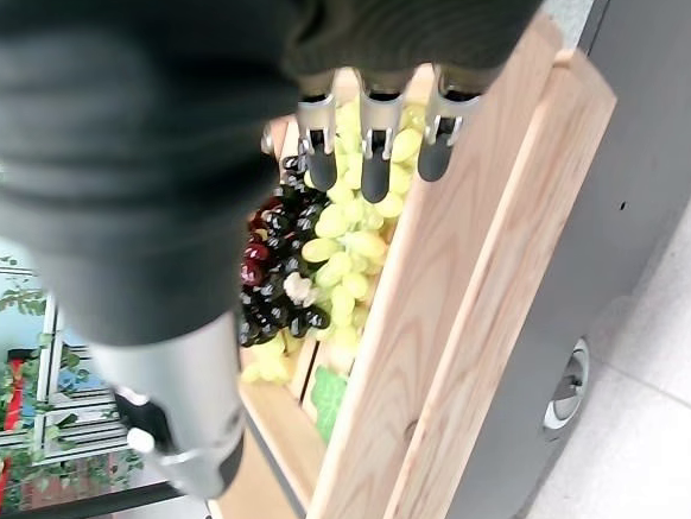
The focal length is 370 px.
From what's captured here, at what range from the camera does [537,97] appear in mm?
193

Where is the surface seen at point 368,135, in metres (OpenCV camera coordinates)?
(0.009, -0.049, 0.153)

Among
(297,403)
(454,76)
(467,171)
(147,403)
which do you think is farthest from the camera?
(297,403)

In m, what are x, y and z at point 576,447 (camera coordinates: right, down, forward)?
(0.375, 0.306, 0.618)

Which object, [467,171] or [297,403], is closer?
[467,171]

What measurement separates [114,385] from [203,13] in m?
0.06

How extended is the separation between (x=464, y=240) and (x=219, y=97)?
16.4 cm

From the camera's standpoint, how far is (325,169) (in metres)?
0.17

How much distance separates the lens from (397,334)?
0.18 meters

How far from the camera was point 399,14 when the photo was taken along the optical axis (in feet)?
0.21

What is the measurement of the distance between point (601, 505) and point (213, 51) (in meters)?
0.78

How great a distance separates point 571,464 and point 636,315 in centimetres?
26.3

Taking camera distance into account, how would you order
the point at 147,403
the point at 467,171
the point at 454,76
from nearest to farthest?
the point at 147,403 → the point at 454,76 → the point at 467,171

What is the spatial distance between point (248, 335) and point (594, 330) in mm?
567

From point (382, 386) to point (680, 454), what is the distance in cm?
58.2

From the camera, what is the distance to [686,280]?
0.55 meters

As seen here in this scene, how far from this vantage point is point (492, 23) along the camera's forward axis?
0.07 metres

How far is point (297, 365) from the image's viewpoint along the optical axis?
1.314ft

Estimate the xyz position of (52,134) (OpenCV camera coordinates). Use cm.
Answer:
(-3.5, -1.5, 4.3)

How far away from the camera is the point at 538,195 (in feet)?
0.72

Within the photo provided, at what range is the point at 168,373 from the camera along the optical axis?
0.215 ft

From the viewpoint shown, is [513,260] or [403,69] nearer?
[403,69]

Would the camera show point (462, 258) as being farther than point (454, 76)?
Yes
